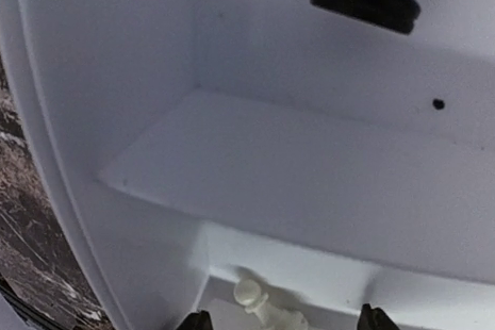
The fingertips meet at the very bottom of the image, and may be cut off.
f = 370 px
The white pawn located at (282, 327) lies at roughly 100mm from the camera.
